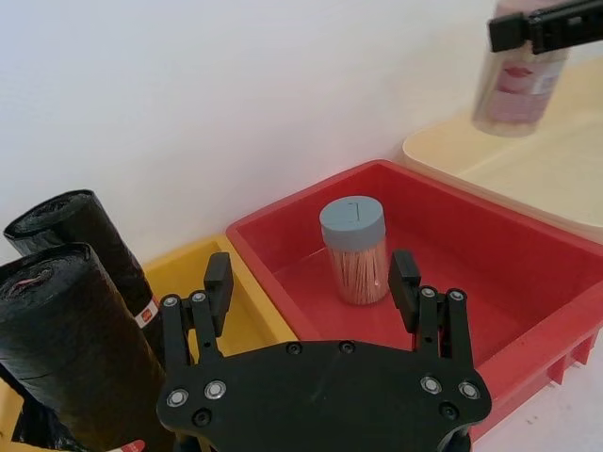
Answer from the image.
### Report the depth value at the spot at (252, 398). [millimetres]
99

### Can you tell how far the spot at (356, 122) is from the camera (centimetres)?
38

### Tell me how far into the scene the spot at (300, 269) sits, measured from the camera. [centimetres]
36

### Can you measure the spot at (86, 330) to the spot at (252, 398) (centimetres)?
8

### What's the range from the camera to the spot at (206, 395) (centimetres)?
10

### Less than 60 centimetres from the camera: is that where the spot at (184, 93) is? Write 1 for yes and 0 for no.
1

